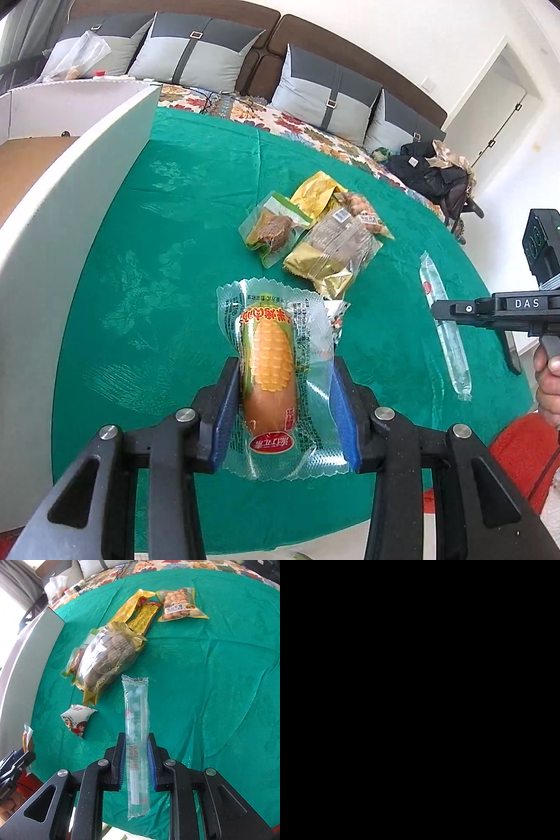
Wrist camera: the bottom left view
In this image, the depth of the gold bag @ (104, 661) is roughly 16.0 cm.
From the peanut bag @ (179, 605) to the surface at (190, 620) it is 3.3 cm.
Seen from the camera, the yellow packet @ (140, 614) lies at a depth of 21.7 cm.
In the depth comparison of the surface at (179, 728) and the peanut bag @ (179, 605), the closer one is the surface at (179, 728).
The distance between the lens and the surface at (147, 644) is 20.3 cm.
